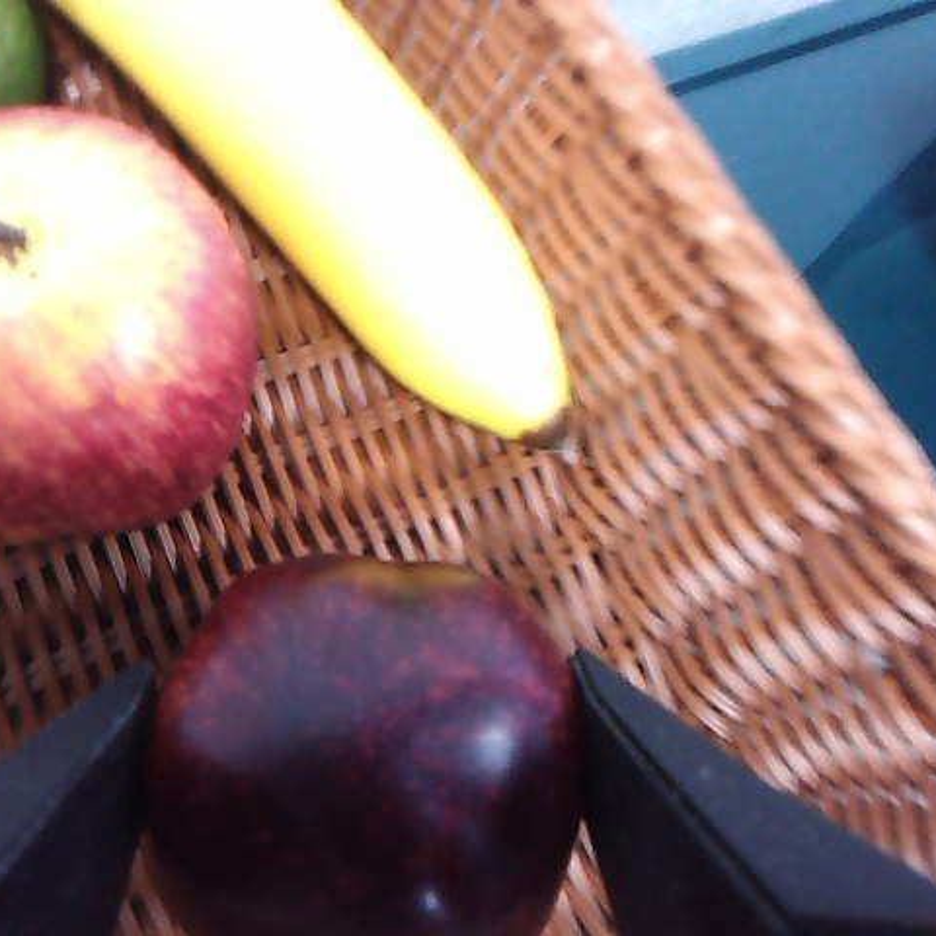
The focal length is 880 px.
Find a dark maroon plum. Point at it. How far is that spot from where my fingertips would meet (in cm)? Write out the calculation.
Where the fingertips would meet: pixel (372, 681), depth ≈ 12.3 cm
Dark maroon plum: pixel (365, 749), depth ≈ 9.4 cm
Forward = object depth − fingertip depth = 9.4 − 12.3 = -2.9 cm
Right of the fingertips ≈ -0.1 cm
Down from the fingertips ≈ 0.0 cm
Straight-line distance = √(forward² + right² + down²) = √((-2.9)² + (-0.1)² + 0.0²) = 2.9 cm
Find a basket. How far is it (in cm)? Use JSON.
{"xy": [751, 541], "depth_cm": 15.8}
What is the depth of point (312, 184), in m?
0.164
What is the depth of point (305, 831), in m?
0.094
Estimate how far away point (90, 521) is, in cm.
14.1
